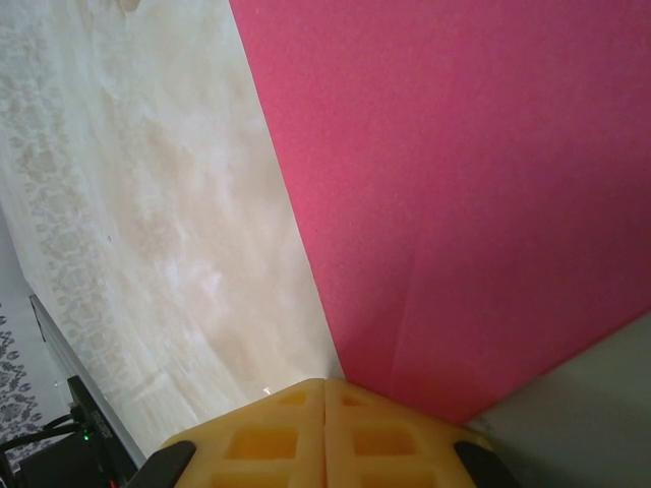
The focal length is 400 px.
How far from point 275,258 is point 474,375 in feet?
0.164

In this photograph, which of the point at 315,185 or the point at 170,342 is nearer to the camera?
the point at 315,185

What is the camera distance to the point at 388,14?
2.24 inches

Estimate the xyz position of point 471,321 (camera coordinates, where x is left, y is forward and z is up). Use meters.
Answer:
(-0.022, 0.061, -0.011)

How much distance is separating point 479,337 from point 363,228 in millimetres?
26

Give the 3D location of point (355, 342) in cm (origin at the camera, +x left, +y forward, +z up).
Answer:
(-0.6, 8.1, -1.9)

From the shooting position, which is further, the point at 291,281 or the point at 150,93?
the point at 150,93

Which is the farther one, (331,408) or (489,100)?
(331,408)

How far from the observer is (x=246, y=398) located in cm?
12.7

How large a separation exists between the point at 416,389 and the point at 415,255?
0.026m

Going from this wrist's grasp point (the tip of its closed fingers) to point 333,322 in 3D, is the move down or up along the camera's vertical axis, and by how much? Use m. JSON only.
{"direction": "up", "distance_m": 0.020}

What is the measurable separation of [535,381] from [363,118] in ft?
0.156

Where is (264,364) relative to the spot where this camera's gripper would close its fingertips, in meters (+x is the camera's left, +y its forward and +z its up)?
(0.018, 0.018, 0.003)

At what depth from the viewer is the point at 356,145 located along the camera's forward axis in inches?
2.66

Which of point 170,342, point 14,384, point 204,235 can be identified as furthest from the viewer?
point 14,384

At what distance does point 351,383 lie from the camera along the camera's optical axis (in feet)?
0.282

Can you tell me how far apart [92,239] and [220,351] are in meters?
0.126

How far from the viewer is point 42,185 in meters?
0.271

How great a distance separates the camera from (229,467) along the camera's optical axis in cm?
5.8

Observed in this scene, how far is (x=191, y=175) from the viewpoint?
11.2 centimetres

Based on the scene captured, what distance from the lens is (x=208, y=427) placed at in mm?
68

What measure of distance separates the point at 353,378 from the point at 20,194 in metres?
0.390

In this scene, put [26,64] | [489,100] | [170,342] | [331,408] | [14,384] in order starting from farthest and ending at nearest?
[14,384], [26,64], [170,342], [331,408], [489,100]

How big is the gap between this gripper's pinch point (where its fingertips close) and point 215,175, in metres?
0.062

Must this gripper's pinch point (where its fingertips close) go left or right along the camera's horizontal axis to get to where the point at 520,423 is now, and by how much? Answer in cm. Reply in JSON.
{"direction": "right", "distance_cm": 2.9}

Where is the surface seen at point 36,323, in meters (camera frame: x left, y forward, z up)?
(0.418, 0.571, -0.109)

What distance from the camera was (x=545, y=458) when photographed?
59 mm
